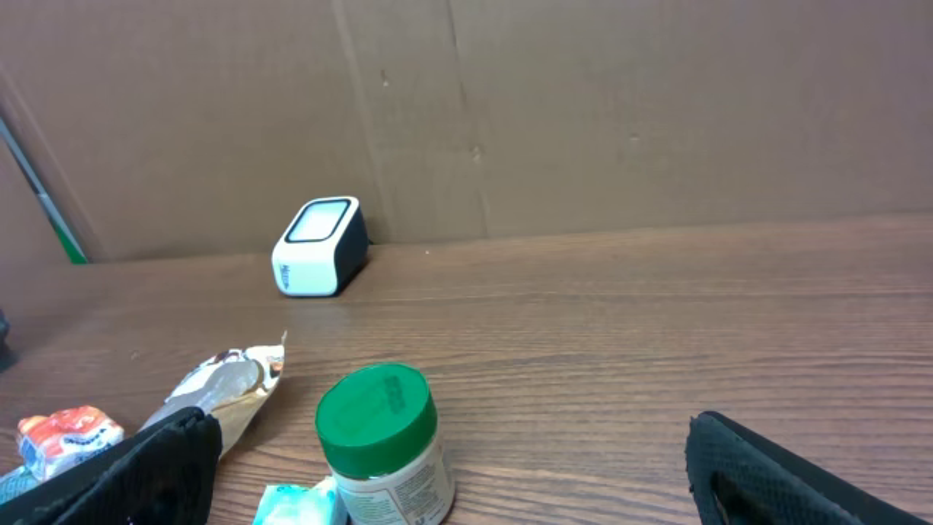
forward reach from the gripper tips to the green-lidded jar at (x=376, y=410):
13 centimetres
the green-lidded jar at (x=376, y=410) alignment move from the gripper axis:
5 centimetres left, 11 centimetres down
